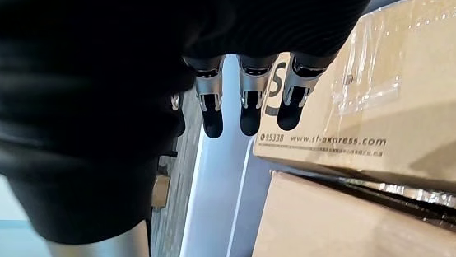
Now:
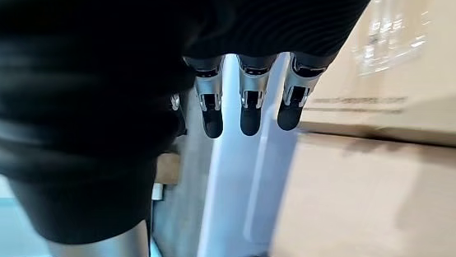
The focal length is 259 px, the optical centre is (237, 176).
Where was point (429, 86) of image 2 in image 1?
[407, 129]
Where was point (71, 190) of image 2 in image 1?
on the gripper
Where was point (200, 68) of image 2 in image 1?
on the gripper
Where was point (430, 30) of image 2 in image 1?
[407, 72]
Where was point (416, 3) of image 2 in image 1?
[392, 44]
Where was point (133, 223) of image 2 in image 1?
on the gripper
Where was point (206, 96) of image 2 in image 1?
on the gripper
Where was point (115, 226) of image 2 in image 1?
on the gripper
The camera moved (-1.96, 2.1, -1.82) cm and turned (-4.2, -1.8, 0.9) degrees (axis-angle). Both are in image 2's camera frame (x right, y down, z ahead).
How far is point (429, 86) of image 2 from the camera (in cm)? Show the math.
Same point in image 1: (407, 129)
Lens distortion: small
Corrected for the turn = (407, 129) rotated by (4.2, 1.8, -0.9) degrees = (421, 105)
Parallax in y = 105 − 86 = 19 px
Pixels from centre = 105 − 176 = -71 px
Depth = (focal length × move down − pixels from centre × move ahead) / parallax = (259 × 2.1 − (-71) × (-1.82)) / 19 = (543.9 − 129.22) / 19 = 414.68 / 19 = 21.8 cm
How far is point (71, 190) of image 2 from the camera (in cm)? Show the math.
Same point in image 1: it moves with the camera, so can't triangulate
Estimated depth ≈ 5.5 cm
